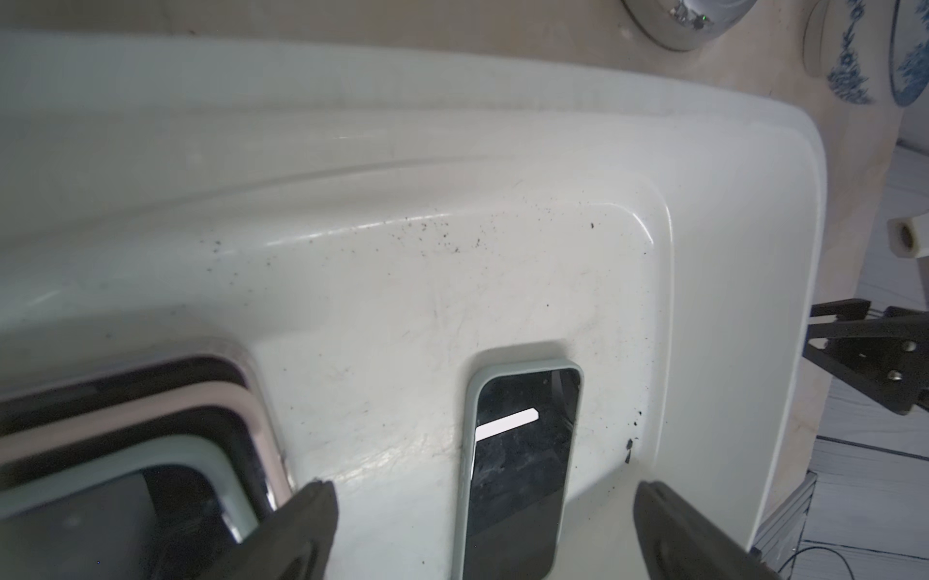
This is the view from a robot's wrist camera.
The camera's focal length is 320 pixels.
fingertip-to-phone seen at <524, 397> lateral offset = Right: 2.7 cm
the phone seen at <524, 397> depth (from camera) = 18.2 cm
